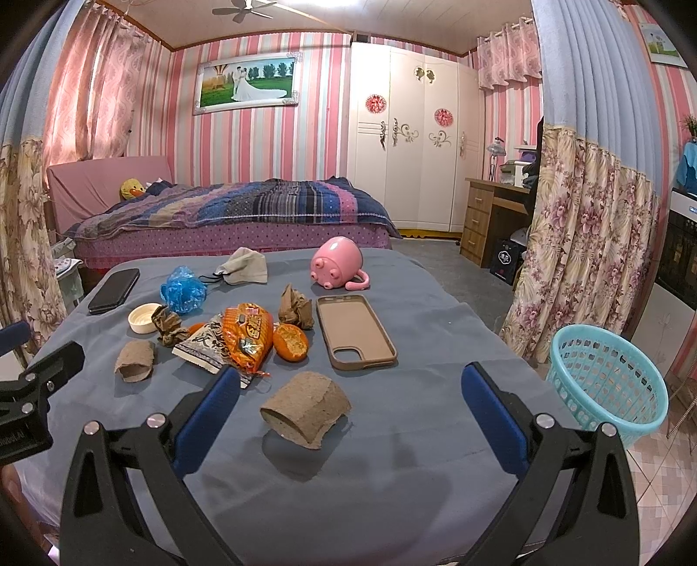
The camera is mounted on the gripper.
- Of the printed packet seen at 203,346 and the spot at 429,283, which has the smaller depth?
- The printed packet seen at 203,346
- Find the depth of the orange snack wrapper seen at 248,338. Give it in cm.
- 26.9 cm
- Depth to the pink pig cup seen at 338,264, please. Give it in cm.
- 42.6 cm
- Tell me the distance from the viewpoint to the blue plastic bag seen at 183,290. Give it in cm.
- 34.3 cm
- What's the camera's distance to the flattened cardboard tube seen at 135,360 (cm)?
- 21.1 cm
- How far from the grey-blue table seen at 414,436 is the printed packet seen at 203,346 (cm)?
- 22.7 cm
